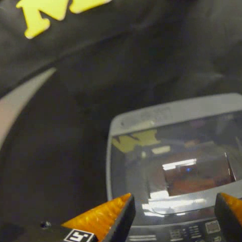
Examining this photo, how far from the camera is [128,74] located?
61.3cm

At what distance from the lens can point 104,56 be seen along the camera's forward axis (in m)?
0.549

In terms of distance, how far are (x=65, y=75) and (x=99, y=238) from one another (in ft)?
2.076

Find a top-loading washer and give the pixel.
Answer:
(198,172)

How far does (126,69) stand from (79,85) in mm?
202

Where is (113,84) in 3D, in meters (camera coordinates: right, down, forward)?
(-0.037, -0.168, 0.649)

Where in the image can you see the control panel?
[188,235]

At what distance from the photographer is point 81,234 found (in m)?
0.075

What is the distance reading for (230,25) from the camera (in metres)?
0.387

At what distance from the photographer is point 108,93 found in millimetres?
682

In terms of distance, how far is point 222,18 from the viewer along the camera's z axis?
0.378 meters

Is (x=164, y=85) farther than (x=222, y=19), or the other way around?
(x=164, y=85)

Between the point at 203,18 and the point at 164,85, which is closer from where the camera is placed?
the point at 203,18

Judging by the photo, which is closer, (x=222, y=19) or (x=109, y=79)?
(x=222, y=19)

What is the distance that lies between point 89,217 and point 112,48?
56.3 cm

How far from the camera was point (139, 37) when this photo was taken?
0.491 metres

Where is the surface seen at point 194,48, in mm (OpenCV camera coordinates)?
(245, -318, 503)

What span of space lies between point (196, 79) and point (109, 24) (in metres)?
0.429

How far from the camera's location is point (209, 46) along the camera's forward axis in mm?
481
